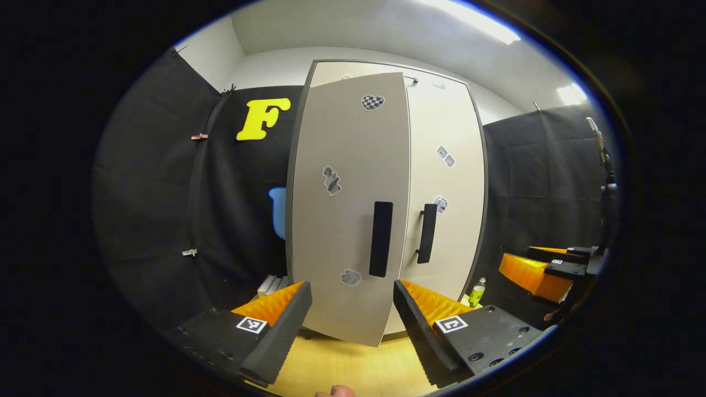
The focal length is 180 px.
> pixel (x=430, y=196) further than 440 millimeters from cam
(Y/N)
N.
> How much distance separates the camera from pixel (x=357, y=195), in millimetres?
321 millimeters.
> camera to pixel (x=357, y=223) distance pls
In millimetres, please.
321 millimeters.
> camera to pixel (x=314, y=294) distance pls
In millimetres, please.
375 millimeters.
